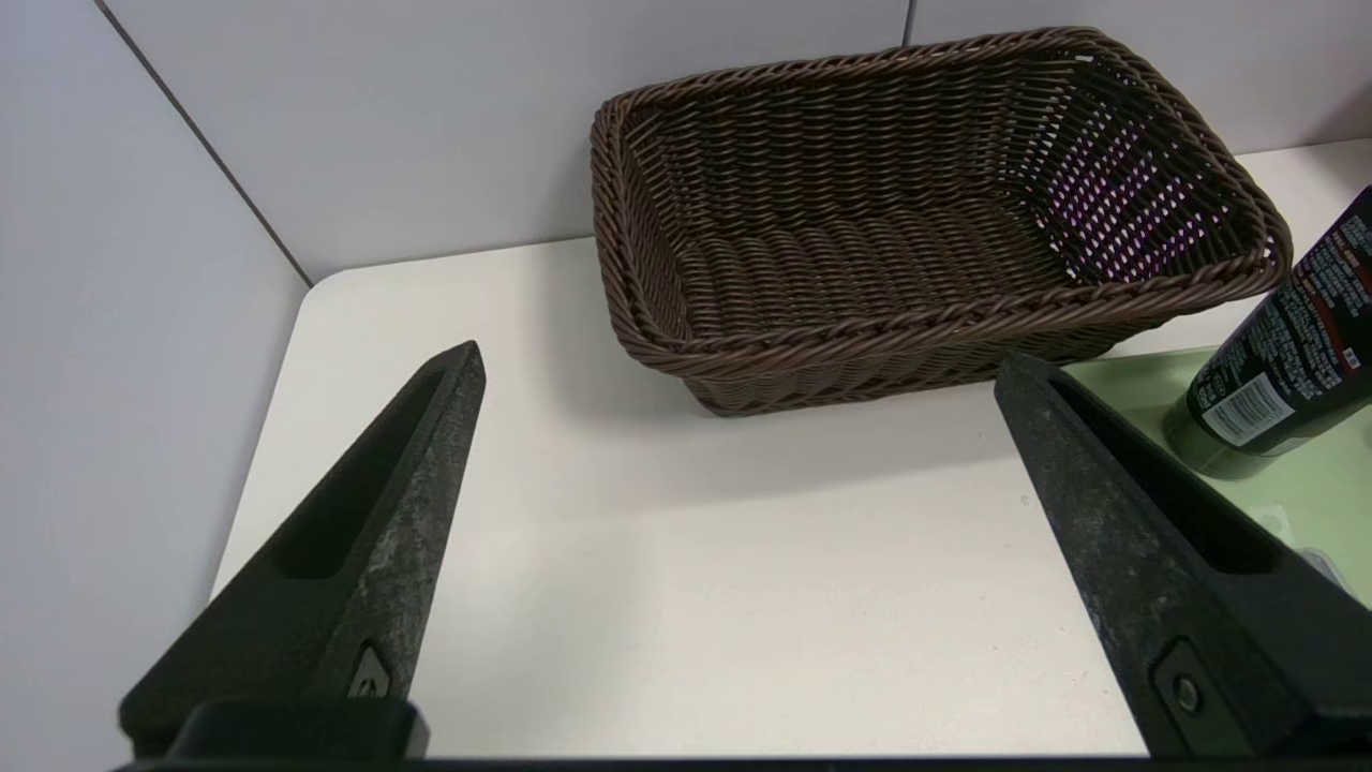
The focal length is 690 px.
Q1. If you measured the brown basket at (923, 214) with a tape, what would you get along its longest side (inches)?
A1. Around 11.8 inches.

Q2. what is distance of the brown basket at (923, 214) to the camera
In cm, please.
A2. Around 44.4 centimeters.

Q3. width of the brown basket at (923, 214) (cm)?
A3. Around 19.1 centimeters.

